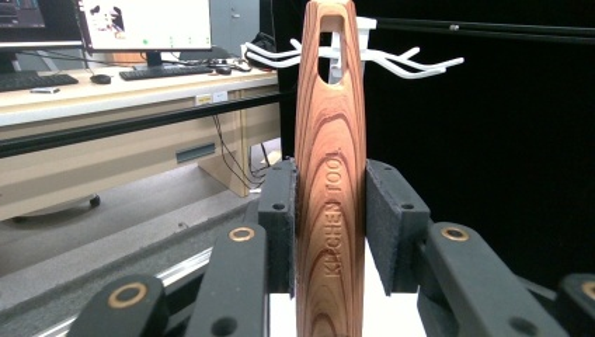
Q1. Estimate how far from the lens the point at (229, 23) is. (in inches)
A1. Approx. 154.9 inches

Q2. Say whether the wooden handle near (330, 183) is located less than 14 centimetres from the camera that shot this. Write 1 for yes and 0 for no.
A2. 1

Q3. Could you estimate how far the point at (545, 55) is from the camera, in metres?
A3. Approx. 0.846 metres

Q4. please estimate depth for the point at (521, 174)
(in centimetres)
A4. Approx. 96.5 centimetres

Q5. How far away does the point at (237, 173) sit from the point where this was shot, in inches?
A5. Approx. 73.4 inches

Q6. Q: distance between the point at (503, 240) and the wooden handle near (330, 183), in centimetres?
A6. Approx. 122.2 centimetres

